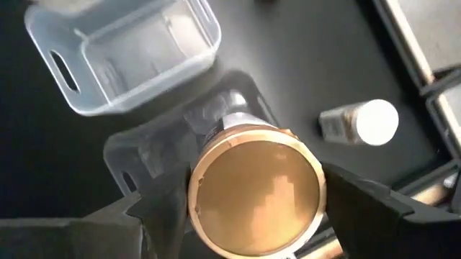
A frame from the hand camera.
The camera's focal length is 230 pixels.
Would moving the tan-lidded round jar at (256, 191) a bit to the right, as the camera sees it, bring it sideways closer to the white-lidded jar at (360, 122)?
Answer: Yes
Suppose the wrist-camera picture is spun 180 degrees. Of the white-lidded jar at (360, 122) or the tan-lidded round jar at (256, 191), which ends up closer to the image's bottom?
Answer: The white-lidded jar
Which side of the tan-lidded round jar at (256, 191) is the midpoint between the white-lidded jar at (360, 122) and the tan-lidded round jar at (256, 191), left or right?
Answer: Right
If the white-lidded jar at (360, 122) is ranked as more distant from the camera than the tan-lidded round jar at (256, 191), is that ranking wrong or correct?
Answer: Correct
